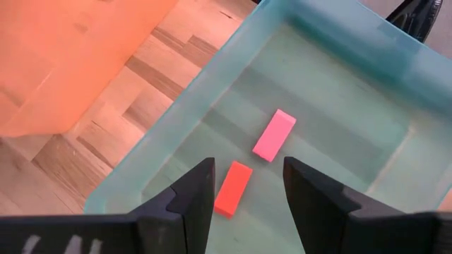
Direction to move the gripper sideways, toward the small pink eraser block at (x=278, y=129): right.
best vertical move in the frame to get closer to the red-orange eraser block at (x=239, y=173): down
